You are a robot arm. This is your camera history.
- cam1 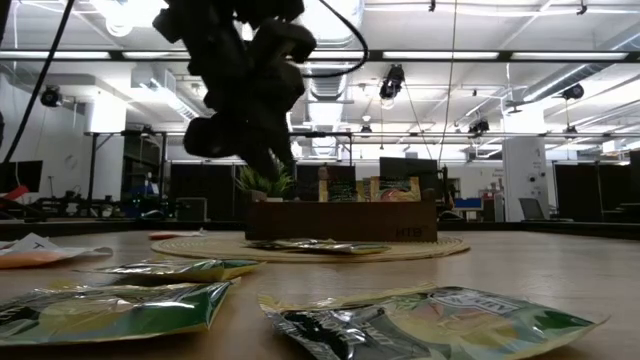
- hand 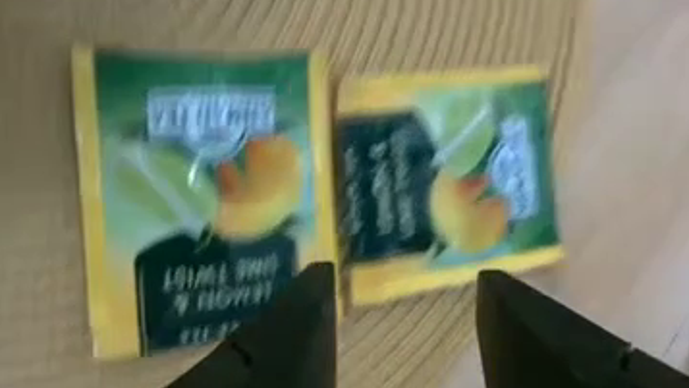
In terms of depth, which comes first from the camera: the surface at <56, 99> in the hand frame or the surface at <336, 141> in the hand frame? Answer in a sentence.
From the camera's viewpoint, the closer of the surface at <56, 99> in the hand frame and the surface at <336, 141> in the hand frame is the surface at <56, 99> in the hand frame.

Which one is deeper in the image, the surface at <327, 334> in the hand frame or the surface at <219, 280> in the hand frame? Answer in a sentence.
Depth comparison of the surface at <219, 280> in the hand frame and the surface at <327, 334> in the hand frame: the farther is the surface at <219, 280> in the hand frame.

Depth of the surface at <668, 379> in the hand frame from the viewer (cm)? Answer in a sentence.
From the lens, the surface at <668, 379> in the hand frame is about 6.7 centimeters away.

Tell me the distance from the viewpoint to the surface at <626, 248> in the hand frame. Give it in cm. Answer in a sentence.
The distance between the camera and the surface at <626, 248> in the hand frame comes out to 22.9 centimeters.

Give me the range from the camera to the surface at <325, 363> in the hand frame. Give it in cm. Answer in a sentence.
The camera depth at the surface at <325, 363> in the hand frame is 8.7 centimeters.

